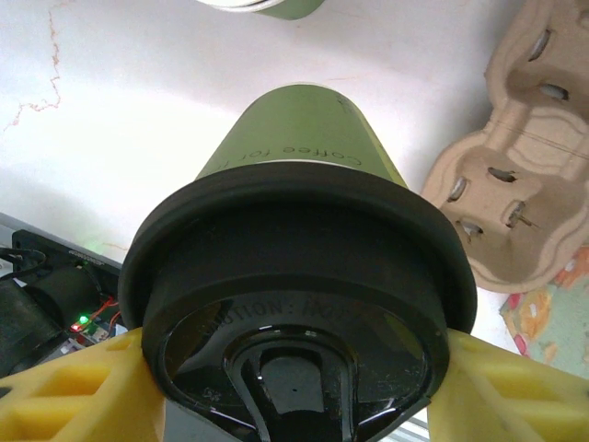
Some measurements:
est. distance the brown cardboard carrier near x=529, y=184 to pixel x=356, y=141: 9.1 inches
farther item, pixel x=132, y=75 vs pixel x=527, y=293: Pixel x=132, y=75
nearest to cam (the brown cardboard carrier near x=529, y=184|pixel x=239, y=170): Pixel x=239, y=170
camera range to pixel x=437, y=129: 11.0 inches
